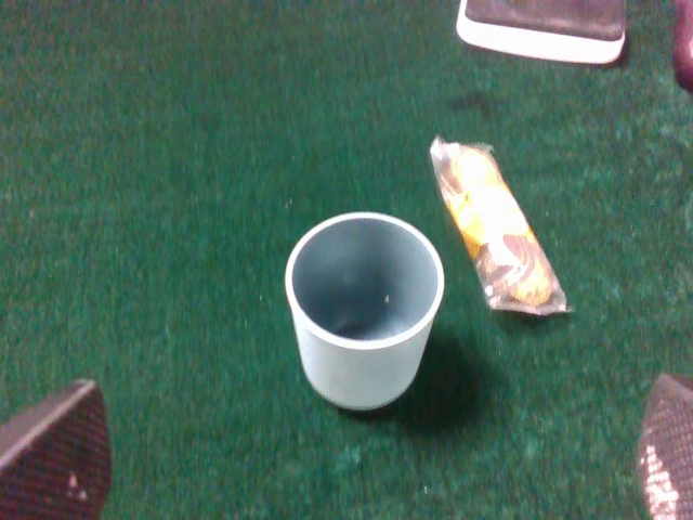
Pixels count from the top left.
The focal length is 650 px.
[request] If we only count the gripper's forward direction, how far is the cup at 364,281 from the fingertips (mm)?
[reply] roughly 228 mm
